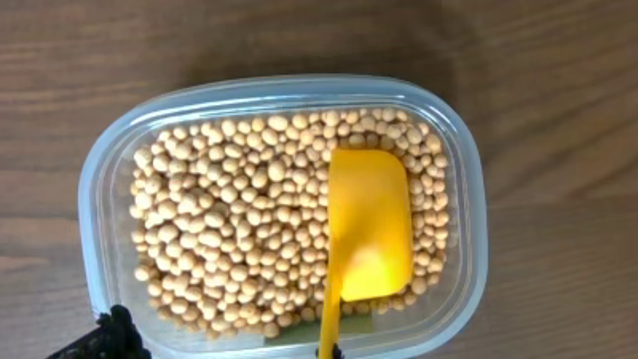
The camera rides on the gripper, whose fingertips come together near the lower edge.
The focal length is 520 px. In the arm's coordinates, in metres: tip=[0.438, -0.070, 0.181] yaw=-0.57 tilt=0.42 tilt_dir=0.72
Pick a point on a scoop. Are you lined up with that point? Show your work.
Scoop: at (367, 184)
Going straight down, the gripper lands at: (351, 239)
Error right in the image ~ 0.006 m
Error up in the image ~ 0.022 m
Image right, in the arm's axes = (cos(yaw), sin(yaw)) = (cos(-0.57), sin(-0.57)) = (0.842, -0.540)
Image up, in the arm's axes = (-sin(yaw), cos(yaw)) = (0.540, 0.842)
Move = error right * image right + error up * image up = 0.006 * (0.842, -0.540) + 0.022 * (0.540, 0.842) = (0.017, 0.015) m
Goal = tip + move = (0.438, -0.070) + (0.017, 0.015) = (0.455, -0.055) m
Distance to move = sqrt(0.017**2 + 0.015**2) = 0.023 m
Lined up (within 0.02 m)? 0.023 >= 0.02, so no
